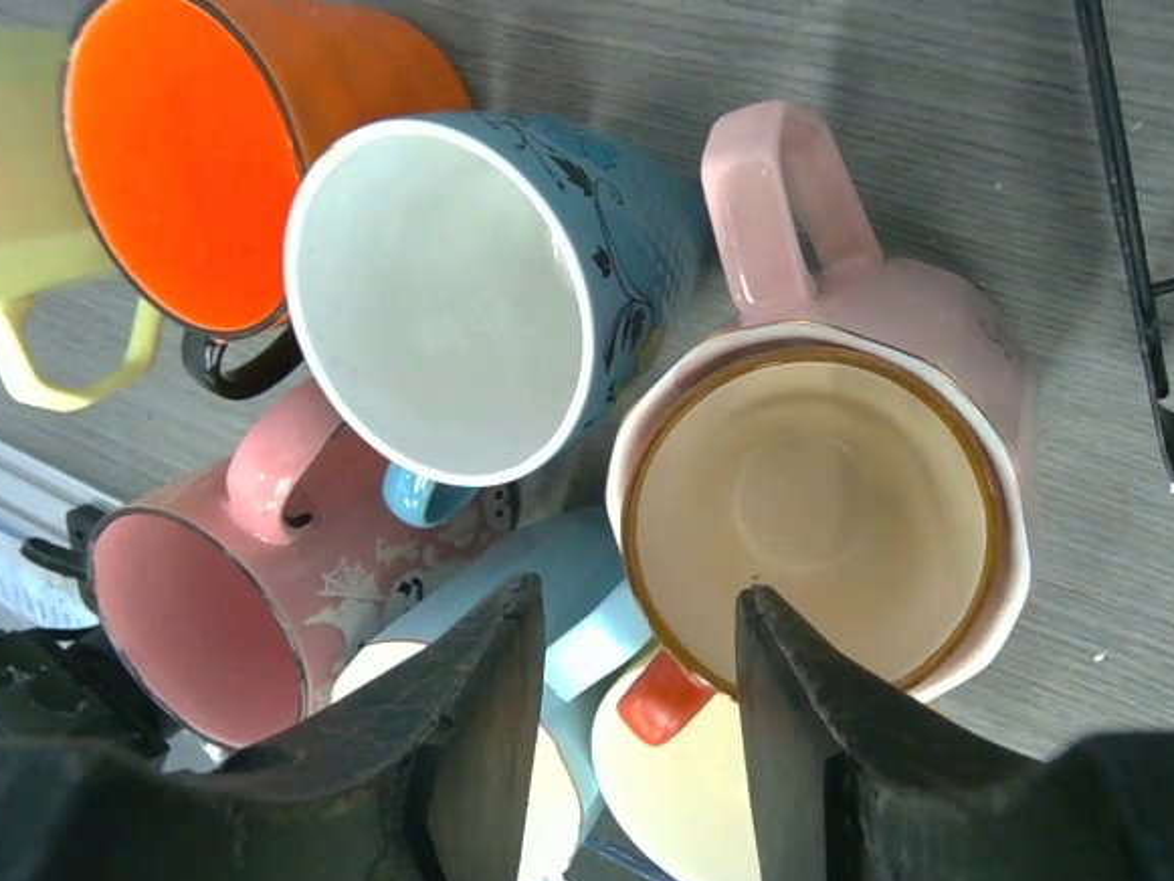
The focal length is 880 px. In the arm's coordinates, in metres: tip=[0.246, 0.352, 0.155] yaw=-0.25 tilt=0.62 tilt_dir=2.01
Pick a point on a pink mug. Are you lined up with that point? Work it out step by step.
Pink mug: at (257, 566)
Going straight down, the gripper lands at: (658, 578)
Offset right in the image ≈ -0.128 m
Offset up in the image ≈ -0.036 m
Image right, in the arm's axes = (cos(yaw), sin(yaw)) = (cos(-0.25), sin(-0.25)) = (0.969, -0.247)
Image up, in the arm's axes = (-sin(yaw), cos(yaw)) = (0.247, 0.969)
Move = offset right × image right + offset up × image up = -0.128 × (0.969, -0.247) + (-0.036) × (0.247, 0.969) = (-0.133, -0.003) m
Target = tip + move = (0.246, 0.352) + (-0.133, -0.003) = (0.113, 0.349) m
Length of the move = √((-0.133)² + (-0.003)²) = 0.133 m
Lined up (within 0.02 m)? 0.133 ≥ 0.02, so no
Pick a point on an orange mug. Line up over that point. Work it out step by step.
Orange mug: at (215, 85)
Going straight down, the gripper lands at: (658, 578)
Offset right in the image ≈ -0.159 m
Offset up in the image ≈ 0.085 m
Image right, in the arm's axes = (cos(yaw), sin(yaw)) = (cos(-0.25), sin(-0.25)) = (0.969, -0.247)
Image up, in the arm's axes = (-sin(yaw), cos(yaw)) = (0.247, 0.969)
Move = offset right × image right + offset up × image up = -0.159 × (0.969, -0.247) + 0.085 × (0.247, 0.969) = (-0.133, 0.122) m
Target = tip + move = (0.246, 0.352) + (-0.133, 0.122) = (0.113, 0.474) m
Length of the move = √((-0.133)² + 0.122²) = 0.180 m
Lined up to begin with (within 0.02 m)? 0.180 ≥ 0.02, so no
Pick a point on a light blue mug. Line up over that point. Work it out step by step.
Light blue mug: at (502, 241)
Going straight down, the gripper lands at: (658, 578)
Offset right in the image ≈ -0.058 m
Offset up in the image ≈ 0.050 m
Image right, in the arm's axes = (cos(yaw), sin(yaw)) = (cos(-0.25), sin(-0.25)) = (0.969, -0.247)
Image up, in the arm's axes = (-sin(yaw), cos(yaw)) = (0.247, 0.969)
Move = offset right × image right + offset up × image up = -0.058 × (0.969, -0.247) + 0.050 × (0.247, 0.969) = (-0.044, 0.063) m
Target = tip + move = (0.246, 0.352) + (-0.044, 0.063) = (0.202, 0.415) m
Length of the move = √((-0.044)² + 0.063²) = 0.077 m
Lined up to begin with (within 0.02 m)? 0.077 ≥ 0.02, so no
